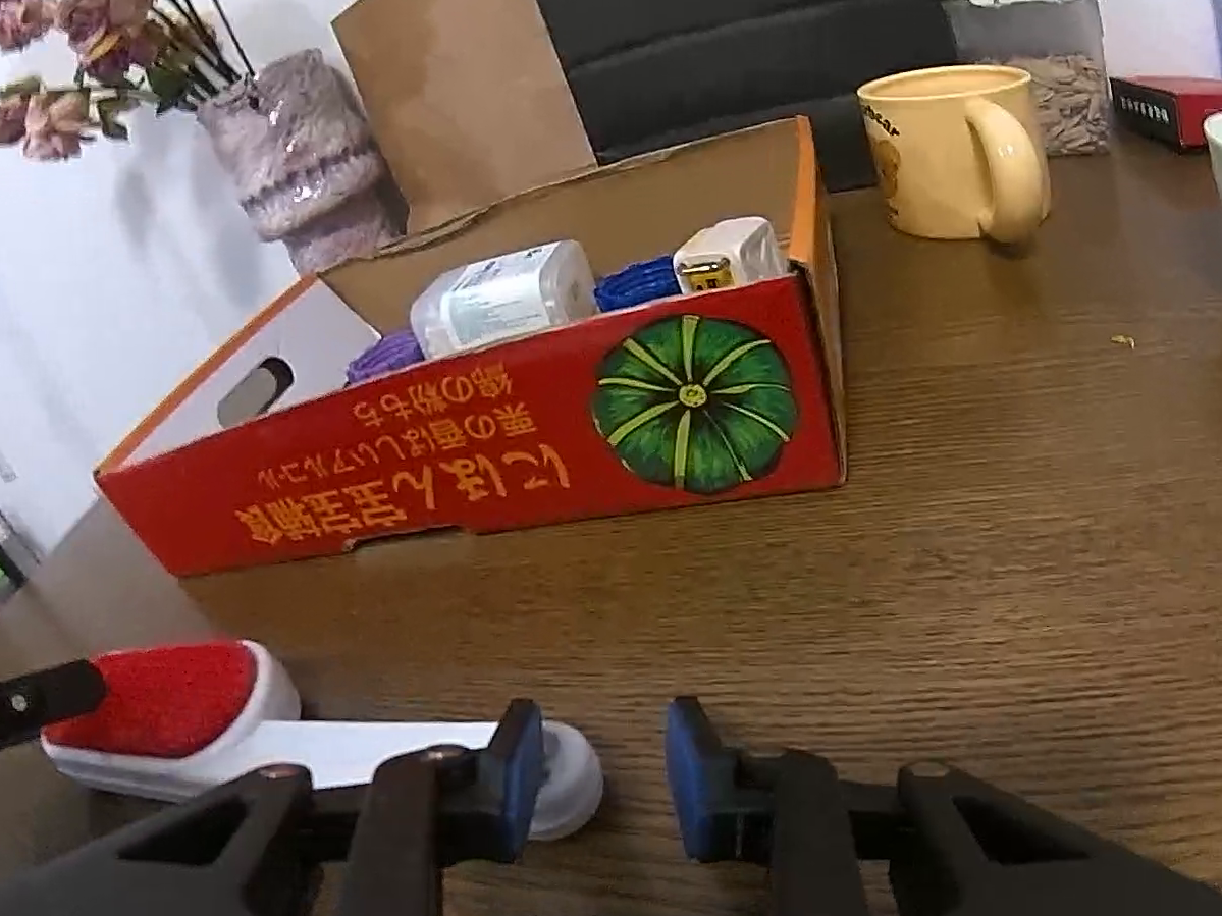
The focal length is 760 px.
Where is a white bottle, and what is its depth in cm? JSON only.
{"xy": [501, 302], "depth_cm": 35.9}
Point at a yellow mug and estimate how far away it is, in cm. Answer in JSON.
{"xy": [960, 149], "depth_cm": 29.4}
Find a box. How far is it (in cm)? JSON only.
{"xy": [501, 460], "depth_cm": 24.0}
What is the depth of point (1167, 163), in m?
0.331
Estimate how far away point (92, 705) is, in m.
0.207
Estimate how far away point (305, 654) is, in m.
0.256
